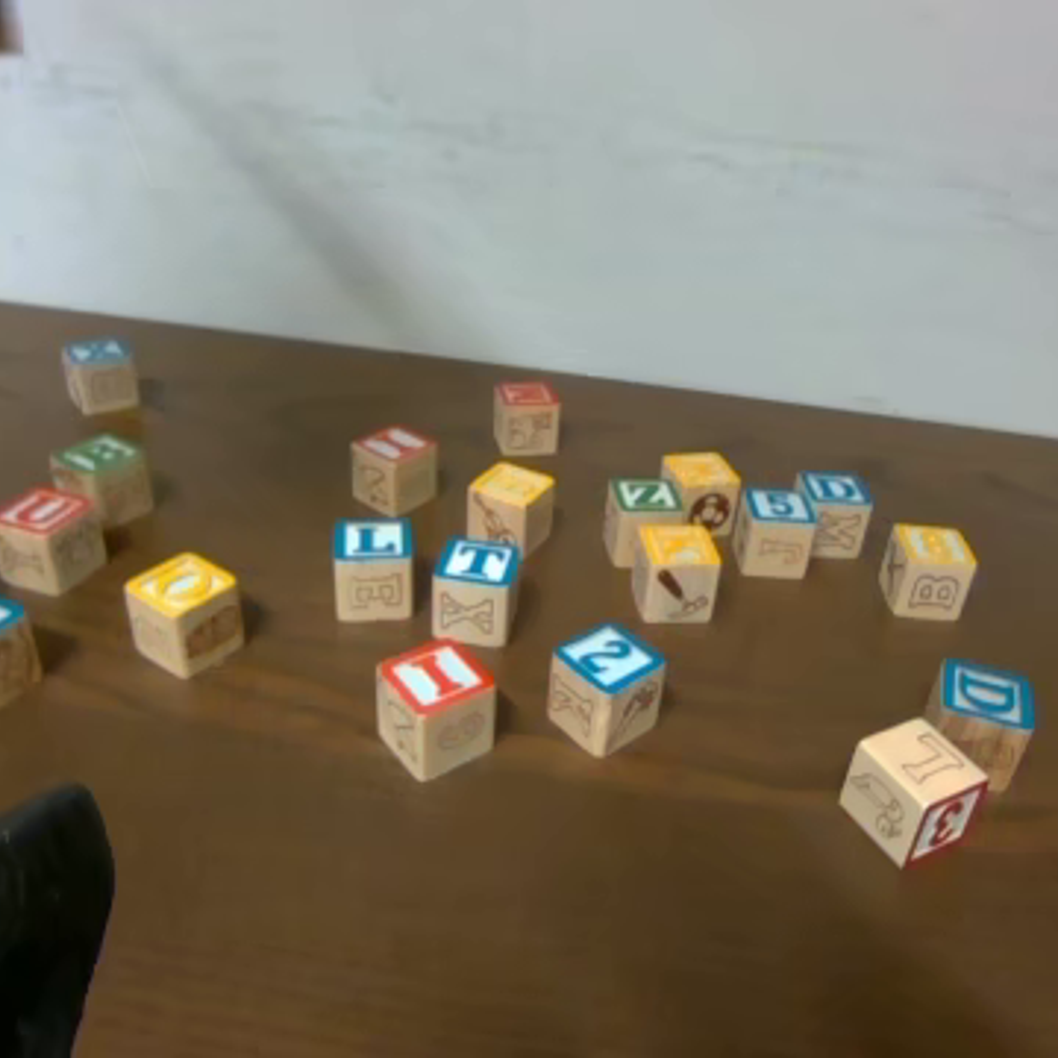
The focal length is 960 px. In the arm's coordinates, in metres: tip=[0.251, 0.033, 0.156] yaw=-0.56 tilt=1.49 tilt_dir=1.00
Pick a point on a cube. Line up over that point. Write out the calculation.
Cube: pixel (918, 783)
Where the gripper would land: below the image
Error right in the image ≈ 0.114 m
Error up in the image ≈ 0.155 m
Image right, in the arm's axes = (cos(yaw), sin(yaw)) = (cos(-0.56), sin(-0.56)) = (0.847, -0.531)
Image up, in the arm's axes = (-sin(yaw), cos(yaw)) = (0.531, 0.847)
Move = error right * image right + error up * image up = 0.114 * (0.847, -0.531) + 0.155 * (0.531, 0.847) = (0.179, 0.071) m
New position = tip + move = (0.251, 0.033) + (0.179, 0.071) = (0.430, 0.104) m
Length of the move = sqrt(0.179^2 + 0.071^2) = 0.193 m
Lined up before the move (within 0.02 m)? 0.193 >= 0.02, so no
